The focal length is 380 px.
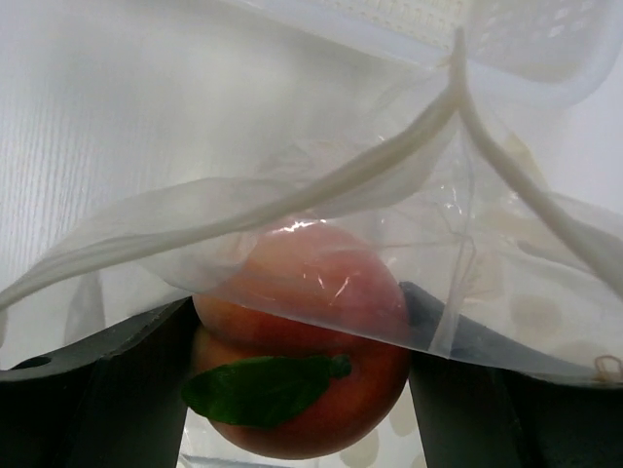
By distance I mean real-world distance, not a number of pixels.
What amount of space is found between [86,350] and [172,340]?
2.7cm

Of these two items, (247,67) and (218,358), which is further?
(247,67)

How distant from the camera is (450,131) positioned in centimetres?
30.1

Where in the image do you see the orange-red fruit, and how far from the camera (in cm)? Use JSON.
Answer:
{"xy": [304, 363], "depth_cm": 9.1}

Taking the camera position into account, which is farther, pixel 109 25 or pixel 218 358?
pixel 109 25

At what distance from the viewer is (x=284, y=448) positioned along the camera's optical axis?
0.322ft

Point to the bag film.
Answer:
(292,214)

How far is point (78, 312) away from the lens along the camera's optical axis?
0.886ft

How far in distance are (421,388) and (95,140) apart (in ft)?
0.835

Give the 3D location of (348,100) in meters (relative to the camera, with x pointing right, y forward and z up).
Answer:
(0.027, 0.278, 0.099)

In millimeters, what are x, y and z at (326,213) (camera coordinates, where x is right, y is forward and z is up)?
(11, 288, 18)

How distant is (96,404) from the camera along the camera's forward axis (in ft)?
0.224

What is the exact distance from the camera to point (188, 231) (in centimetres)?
26.0

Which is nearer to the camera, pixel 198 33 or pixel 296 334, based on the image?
pixel 296 334

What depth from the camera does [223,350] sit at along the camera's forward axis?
100mm

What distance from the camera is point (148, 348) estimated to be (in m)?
0.090

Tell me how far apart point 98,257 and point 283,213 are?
5.23 inches

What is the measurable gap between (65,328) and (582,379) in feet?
1.009

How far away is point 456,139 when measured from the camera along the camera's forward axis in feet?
1.000
